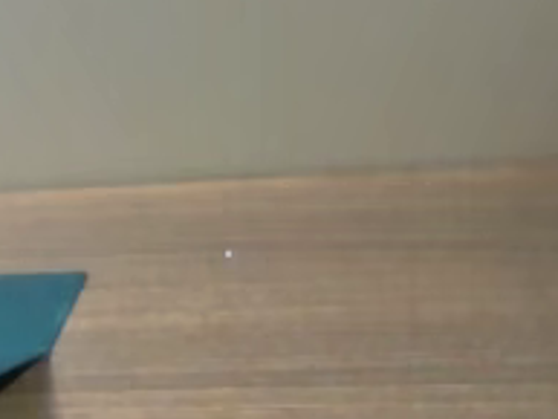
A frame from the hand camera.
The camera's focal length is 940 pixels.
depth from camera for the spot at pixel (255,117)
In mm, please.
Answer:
Roughly 613 millimeters from the viewpoint.
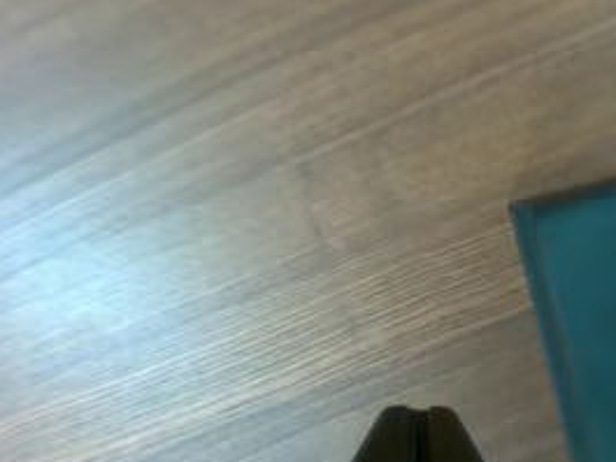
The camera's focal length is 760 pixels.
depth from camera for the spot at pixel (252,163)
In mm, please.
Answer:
Roughly 364 millimeters from the viewpoint.
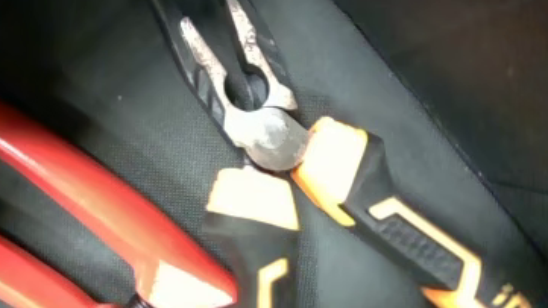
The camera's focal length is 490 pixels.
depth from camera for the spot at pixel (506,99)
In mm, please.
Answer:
Roughly 94 millimeters from the viewpoint.
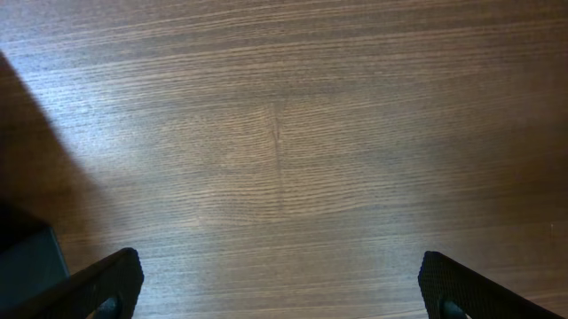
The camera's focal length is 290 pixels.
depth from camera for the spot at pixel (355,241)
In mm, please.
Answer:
Roughly 264 millimeters from the viewpoint.
